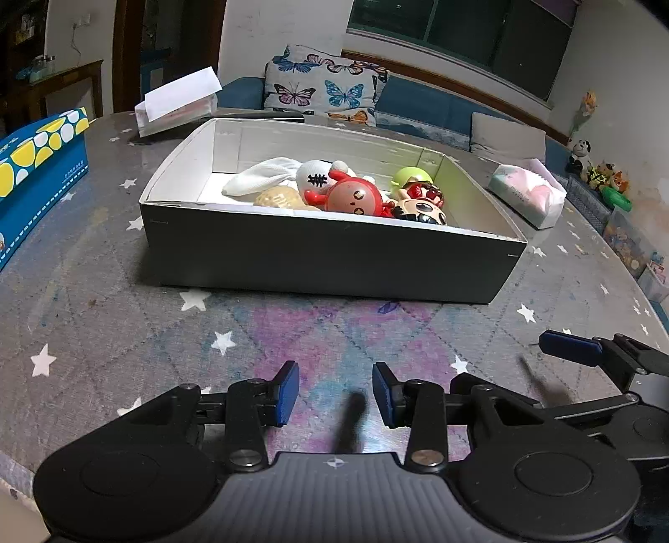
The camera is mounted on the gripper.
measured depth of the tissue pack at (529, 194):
0.41m.
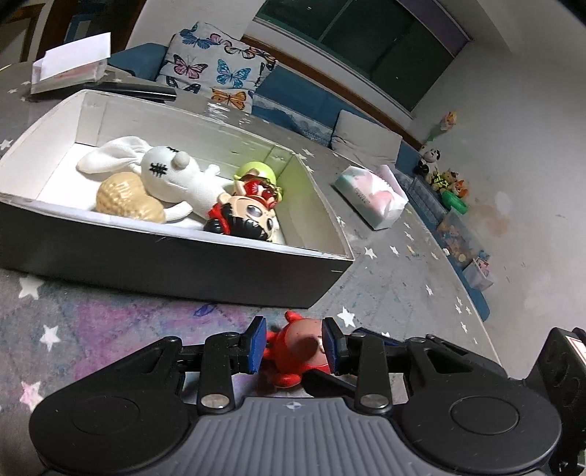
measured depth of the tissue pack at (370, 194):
0.46m.
